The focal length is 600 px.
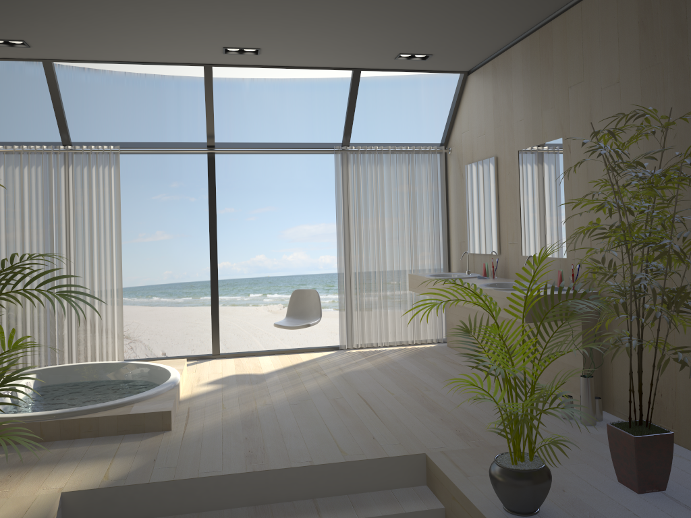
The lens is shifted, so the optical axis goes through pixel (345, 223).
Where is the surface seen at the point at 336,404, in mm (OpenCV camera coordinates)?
(-64, 1279, 4216)

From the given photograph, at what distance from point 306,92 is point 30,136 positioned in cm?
695

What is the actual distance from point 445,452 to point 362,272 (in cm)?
301

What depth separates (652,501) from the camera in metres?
2.59

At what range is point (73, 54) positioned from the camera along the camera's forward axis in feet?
16.3

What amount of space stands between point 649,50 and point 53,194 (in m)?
4.98

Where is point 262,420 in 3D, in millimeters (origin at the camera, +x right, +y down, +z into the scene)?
(-538, 1286, 3891)

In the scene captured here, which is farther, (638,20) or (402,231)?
(402,231)

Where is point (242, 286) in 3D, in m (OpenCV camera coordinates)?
(-2.78, 1.72, 16.11)

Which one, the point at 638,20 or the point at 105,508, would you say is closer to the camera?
the point at 105,508

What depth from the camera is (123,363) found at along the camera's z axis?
509 cm

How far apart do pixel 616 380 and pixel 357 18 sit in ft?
9.84

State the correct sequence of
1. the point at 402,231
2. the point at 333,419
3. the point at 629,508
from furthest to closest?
the point at 402,231 → the point at 333,419 → the point at 629,508

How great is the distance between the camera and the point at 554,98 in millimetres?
4367

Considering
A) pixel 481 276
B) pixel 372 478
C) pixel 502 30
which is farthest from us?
pixel 481 276

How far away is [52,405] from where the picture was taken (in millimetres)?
4322

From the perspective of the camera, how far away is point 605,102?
12.4ft

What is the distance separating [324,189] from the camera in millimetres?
16417

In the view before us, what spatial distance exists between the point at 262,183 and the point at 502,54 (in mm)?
11692

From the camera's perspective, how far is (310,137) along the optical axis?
1643 centimetres

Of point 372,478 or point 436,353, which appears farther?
point 436,353

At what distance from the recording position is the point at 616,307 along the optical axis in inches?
106

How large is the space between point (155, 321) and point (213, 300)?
10333 mm
